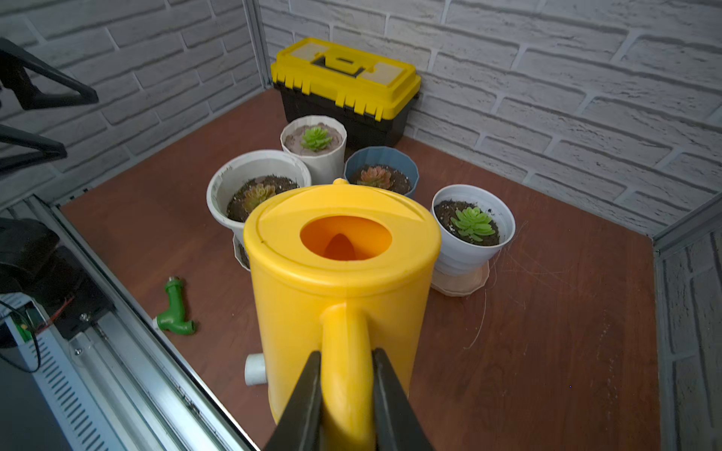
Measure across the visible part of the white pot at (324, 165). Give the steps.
Actual size ≈ 13.1 cm
Opposite edges: (283, 150), (344, 150)
Size in pixels = 344 − 283 = 61 px
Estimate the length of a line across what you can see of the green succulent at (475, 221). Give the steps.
Actual size ≈ 5.5 cm
Opposite edges: (457, 231), (488, 215)
Size in pixels = √((488 − 457)² + (231 − 215)²) = 35 px
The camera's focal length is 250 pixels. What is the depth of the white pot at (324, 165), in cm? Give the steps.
Depth = focal length × actual size / size in pixels = 250 × 13.1 / 61 = 53.7 cm
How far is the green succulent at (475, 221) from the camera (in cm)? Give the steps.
Depth = focal length × actual size / size in pixels = 250 × 5.5 / 35 = 39.3 cm
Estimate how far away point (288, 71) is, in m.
0.619
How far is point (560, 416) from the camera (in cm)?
35.1
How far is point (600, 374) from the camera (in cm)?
38.0
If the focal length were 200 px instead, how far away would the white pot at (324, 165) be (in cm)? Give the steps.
Depth = focal length × actual size / size in pixels = 200 × 13.1 / 61 = 43.0 cm
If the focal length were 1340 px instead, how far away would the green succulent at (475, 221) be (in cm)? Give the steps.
Depth = focal length × actual size / size in pixels = 1340 × 5.5 / 35 = 210.6 cm
